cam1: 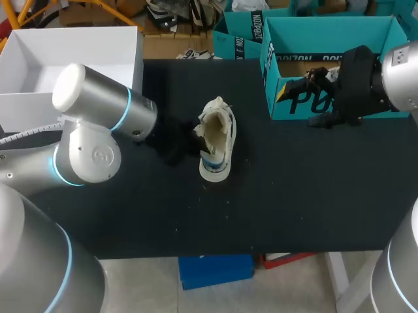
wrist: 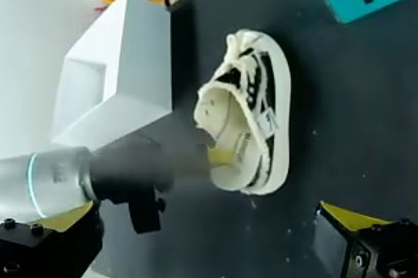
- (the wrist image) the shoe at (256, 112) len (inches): 9.3
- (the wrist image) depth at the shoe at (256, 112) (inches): 15.0
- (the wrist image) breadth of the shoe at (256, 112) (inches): 5.3
